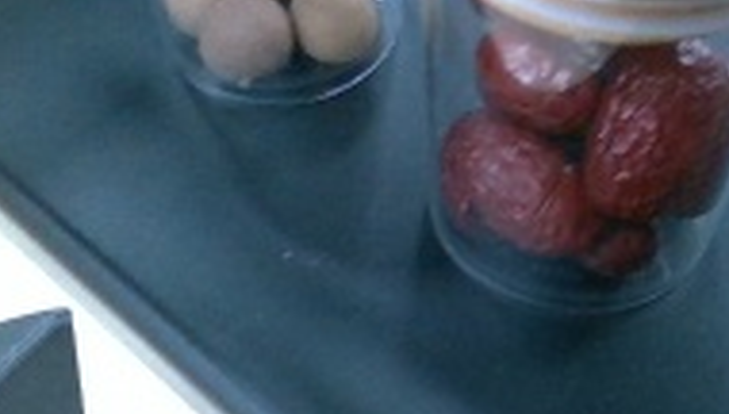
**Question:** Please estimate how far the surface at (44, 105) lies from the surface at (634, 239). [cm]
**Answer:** 15.5 cm.

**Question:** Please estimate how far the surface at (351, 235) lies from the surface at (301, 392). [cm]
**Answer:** 4.0 cm.

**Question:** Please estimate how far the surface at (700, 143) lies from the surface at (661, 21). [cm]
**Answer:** 3.7 cm.

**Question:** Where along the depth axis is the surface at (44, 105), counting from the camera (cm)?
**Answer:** 22.5 cm.

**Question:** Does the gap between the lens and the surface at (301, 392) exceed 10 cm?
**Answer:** Yes.

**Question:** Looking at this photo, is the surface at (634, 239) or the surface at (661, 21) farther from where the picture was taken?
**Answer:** The surface at (634, 239).

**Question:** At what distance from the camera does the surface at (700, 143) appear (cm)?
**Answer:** 14.1 cm.

